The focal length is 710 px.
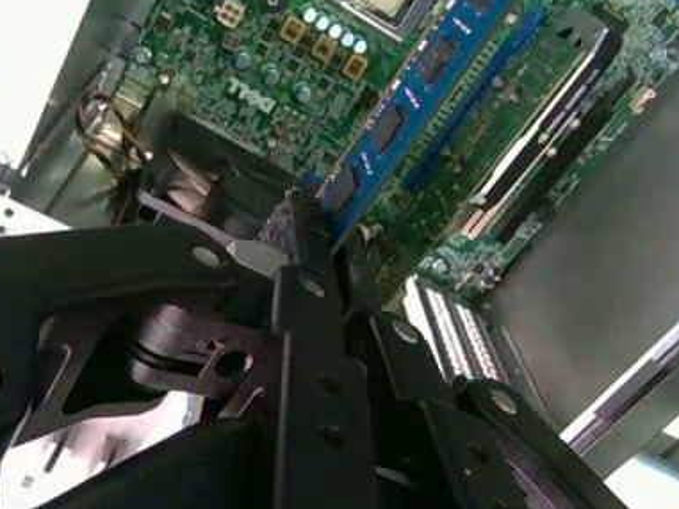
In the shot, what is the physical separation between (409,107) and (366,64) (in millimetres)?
209

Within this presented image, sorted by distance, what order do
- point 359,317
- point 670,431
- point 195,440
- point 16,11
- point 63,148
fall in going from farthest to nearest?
1. point 670,431
2. point 63,148
3. point 16,11
4. point 359,317
5. point 195,440

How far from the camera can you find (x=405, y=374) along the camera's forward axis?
11.7 centimetres

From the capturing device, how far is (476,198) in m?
0.331

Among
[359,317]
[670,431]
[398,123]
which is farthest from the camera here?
[670,431]

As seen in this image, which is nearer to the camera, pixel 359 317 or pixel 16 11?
pixel 359 317

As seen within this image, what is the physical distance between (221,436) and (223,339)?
0.029 m

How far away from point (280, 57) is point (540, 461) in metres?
0.285

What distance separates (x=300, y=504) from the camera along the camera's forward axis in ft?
0.236

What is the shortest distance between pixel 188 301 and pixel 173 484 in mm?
37

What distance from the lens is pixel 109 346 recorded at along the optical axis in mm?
106

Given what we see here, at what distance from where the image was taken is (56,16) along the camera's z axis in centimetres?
20.9

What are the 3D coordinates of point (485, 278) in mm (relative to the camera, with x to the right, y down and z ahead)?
(86, 15, 430)

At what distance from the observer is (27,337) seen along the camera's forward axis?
78 millimetres

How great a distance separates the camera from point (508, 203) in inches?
15.99

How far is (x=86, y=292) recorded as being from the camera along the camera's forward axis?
3.58 inches

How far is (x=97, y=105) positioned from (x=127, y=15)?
0.063 meters

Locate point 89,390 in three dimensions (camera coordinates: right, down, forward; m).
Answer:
(-0.037, 0.020, 0.101)

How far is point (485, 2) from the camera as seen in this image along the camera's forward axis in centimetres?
15.2

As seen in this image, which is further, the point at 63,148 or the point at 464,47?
the point at 63,148

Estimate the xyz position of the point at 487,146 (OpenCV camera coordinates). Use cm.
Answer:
(6.6, -4.9, 33.3)

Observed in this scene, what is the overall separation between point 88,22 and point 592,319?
257mm

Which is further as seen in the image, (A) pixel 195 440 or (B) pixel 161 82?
(B) pixel 161 82
